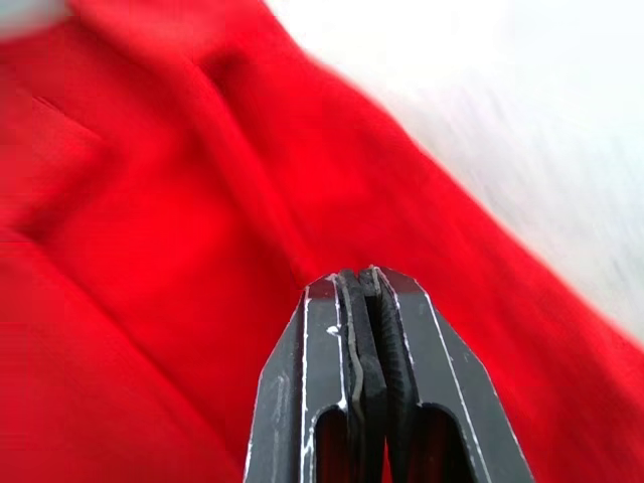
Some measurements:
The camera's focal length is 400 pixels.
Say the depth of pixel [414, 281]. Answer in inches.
3.2 inches.
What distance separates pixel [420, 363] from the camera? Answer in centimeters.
6.2 centimeters.
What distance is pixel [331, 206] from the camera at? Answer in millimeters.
116 millimeters.
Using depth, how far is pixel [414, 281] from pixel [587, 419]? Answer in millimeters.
49 millimeters.
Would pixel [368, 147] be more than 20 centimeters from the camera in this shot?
No.
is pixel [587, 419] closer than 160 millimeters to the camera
Yes.
